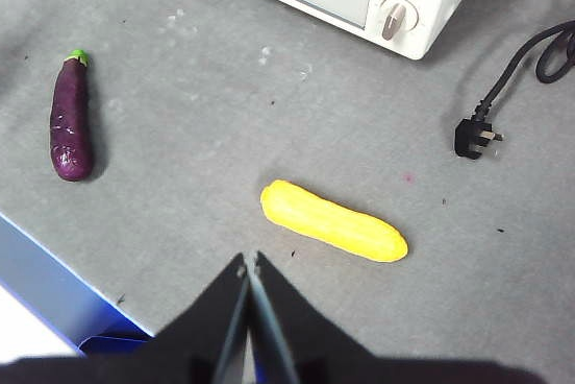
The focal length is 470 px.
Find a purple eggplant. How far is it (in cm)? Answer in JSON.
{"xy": [71, 117], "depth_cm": 47.1}
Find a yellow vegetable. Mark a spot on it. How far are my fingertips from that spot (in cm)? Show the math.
Where the fingertips would meet: pixel (249, 264), depth ≈ 13.4 cm
Yellow vegetable: pixel (332, 220), depth ≈ 40.1 cm
Forward = object depth - fingertip depth = 40.1 - 13.4 = 26.7 cm
Right of the fingertips ≈ 7.1 cm
Down from the fingertips ≈ 1.4 cm
Distance = sqrt(forward^2 + right^2 + down^2) = sqrt(26.7^2 + 7.1^2 + 1.4^2) = 27.7 cm
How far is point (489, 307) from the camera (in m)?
0.39
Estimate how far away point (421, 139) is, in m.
0.46
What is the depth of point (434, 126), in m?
0.47
